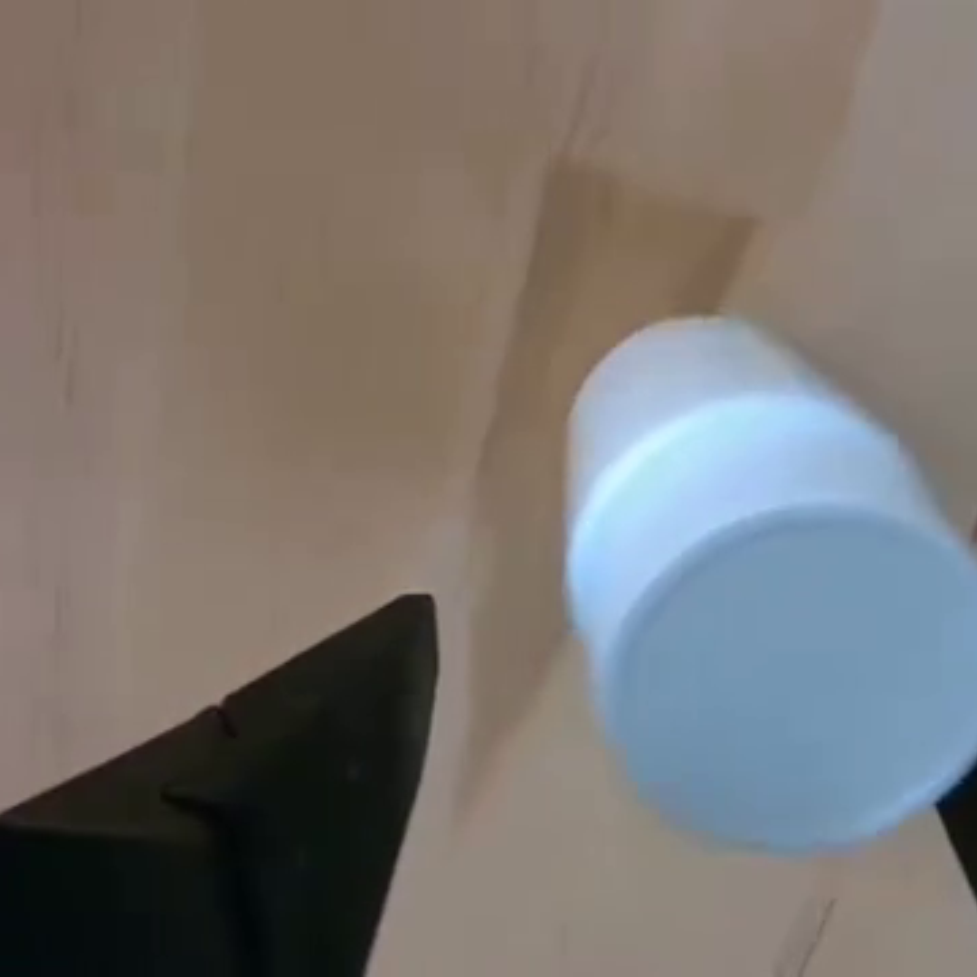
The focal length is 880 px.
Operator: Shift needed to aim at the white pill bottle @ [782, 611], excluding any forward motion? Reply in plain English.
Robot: It needs 0.5 cm right and 2.1 cm up.
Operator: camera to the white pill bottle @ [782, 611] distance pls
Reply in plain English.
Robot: About 7.4 cm.
